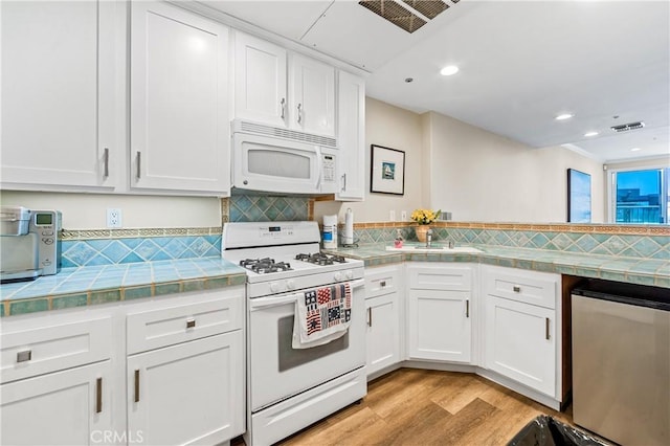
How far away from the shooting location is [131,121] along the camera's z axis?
151cm

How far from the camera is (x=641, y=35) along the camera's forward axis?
1893 millimetres

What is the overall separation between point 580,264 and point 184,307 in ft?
7.03

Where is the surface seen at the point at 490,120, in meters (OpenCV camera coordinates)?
(1.89, -1.24, 3.57)

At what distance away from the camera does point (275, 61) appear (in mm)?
1962

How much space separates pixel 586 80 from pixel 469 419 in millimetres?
2865

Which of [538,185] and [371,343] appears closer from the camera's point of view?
[371,343]

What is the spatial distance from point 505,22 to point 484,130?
2302 mm

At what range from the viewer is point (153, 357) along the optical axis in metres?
1.29

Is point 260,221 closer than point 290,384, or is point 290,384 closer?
point 290,384

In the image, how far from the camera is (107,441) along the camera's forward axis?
1.20m

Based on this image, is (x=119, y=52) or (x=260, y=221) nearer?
(x=119, y=52)

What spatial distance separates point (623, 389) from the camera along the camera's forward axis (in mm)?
1501

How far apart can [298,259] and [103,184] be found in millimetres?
1172

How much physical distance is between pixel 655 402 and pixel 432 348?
1.14 meters

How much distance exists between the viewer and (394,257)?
2174 mm

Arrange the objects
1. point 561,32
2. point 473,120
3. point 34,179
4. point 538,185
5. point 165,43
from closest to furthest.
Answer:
point 34,179, point 165,43, point 561,32, point 473,120, point 538,185

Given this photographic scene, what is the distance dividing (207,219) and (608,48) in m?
3.02

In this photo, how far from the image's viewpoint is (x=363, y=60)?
2.21 metres

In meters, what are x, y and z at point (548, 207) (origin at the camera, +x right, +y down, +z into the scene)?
(3.67, -0.26, 5.06)

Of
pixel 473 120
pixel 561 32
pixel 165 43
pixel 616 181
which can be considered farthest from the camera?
pixel 616 181

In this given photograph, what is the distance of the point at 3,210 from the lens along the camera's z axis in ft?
4.08

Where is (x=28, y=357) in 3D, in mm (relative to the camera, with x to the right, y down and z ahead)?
(-1114, 489, 1070)
